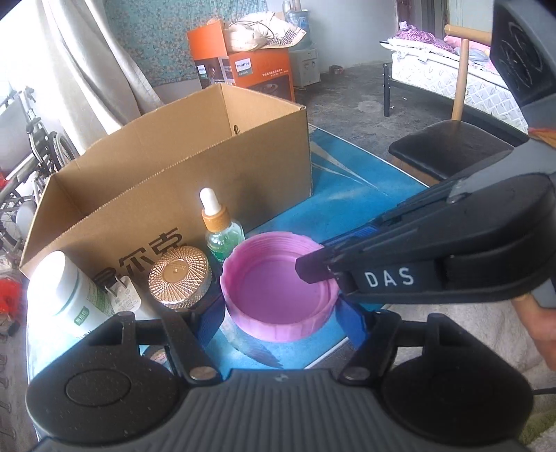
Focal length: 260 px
The cardboard box at 195,167 and the pink lid at 283,288: which is further from the camera?
(A) the cardboard box
(B) the pink lid
Answer:
A
I need to know if point 330,25 is closer than 1 m to the camera.
(A) Yes
(B) No
Answer:
B
What's the z-distance of the dropper bottle at 222,231 from the camera?
(A) 0.202 m
(B) 0.427 m
Answer:
A
I want to know how far point 314,359 is from the camera.
(A) 0.130 m
(B) 0.189 m
Answer:
B
does point 92,345 sit closer to the lens than point 121,175 does
(A) No
(B) Yes
Answer:
B
Figure out the depth difference between point 238,43 and the closer point 356,408
(A) 1.634 m
(B) 2.551 m
(C) 1.047 m
Answer:
C
